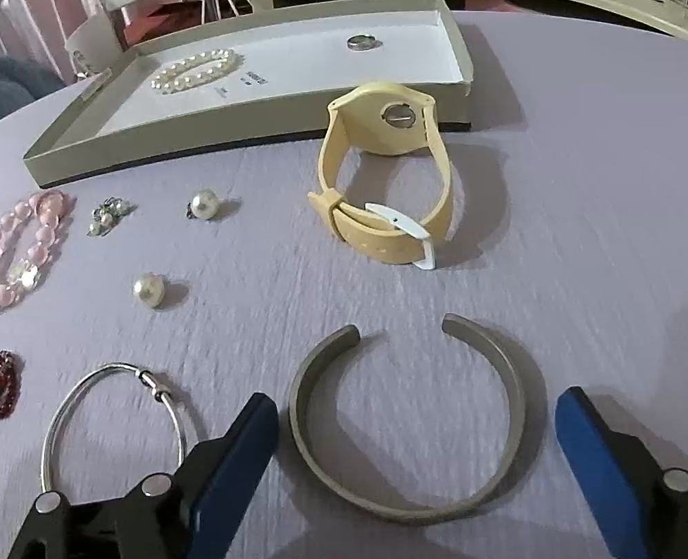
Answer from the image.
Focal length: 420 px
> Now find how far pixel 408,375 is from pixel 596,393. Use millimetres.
Approx. 59 millimetres
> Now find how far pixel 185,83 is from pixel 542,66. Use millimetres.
Approx. 263 millimetres
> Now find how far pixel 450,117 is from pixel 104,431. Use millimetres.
Approx. 204 millimetres
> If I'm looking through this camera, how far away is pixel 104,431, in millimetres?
Approx. 127 millimetres
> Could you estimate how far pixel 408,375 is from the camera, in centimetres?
Approx. 12.5 centimetres
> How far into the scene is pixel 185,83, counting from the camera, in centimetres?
Approx. 28.6 centimetres
